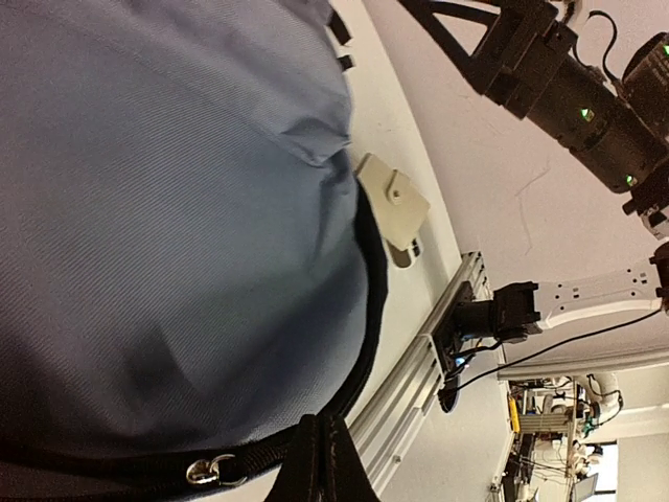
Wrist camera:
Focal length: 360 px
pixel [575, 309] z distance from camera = 0.410 meters.
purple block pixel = Not in view.
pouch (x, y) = [395, 199]
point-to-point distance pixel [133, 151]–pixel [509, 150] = 0.637 meters.
